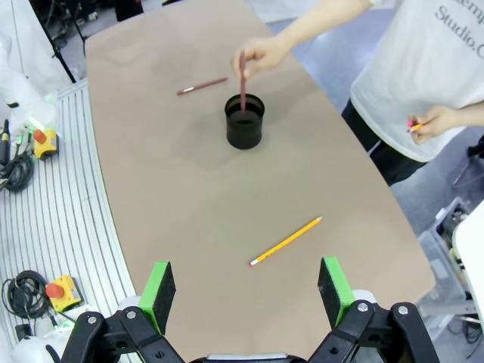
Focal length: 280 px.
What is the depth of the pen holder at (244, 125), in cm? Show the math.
True span ~ 7.1 cm
Edges: (227, 121), (262, 121)
Apparent span = 262 - 227 = 35 px
Distance = focal length * true span / apparent span = 280 * 7.1 / 35 = 56.8 cm
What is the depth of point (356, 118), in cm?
83.9
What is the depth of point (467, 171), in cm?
162.4
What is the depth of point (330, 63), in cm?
201.4
